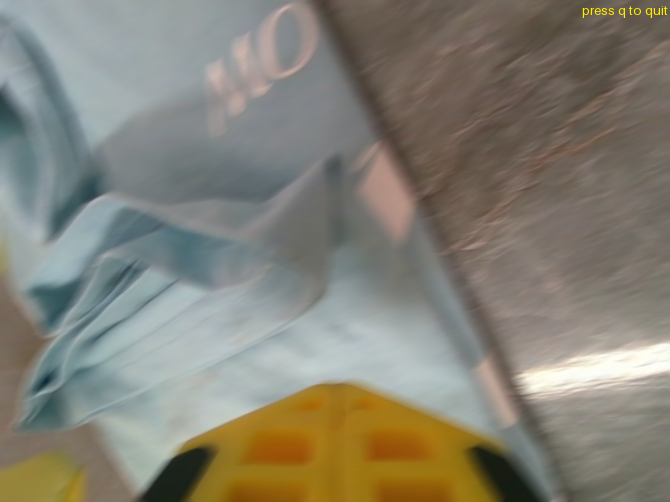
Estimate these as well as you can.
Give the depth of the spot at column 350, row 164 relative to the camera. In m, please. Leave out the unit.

0.112

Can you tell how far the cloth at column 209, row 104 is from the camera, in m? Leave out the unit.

0.121

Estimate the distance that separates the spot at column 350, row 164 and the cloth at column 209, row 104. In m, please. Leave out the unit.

0.047

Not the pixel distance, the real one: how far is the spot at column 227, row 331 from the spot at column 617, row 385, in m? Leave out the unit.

0.118

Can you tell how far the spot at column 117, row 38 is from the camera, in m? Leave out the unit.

0.123

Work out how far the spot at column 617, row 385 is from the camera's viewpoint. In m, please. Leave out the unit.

0.111

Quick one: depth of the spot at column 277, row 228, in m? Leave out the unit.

0.095

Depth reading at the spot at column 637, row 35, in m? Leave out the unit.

0.082

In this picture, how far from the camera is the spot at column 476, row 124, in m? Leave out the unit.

0.101

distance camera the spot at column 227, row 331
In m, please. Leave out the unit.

0.140

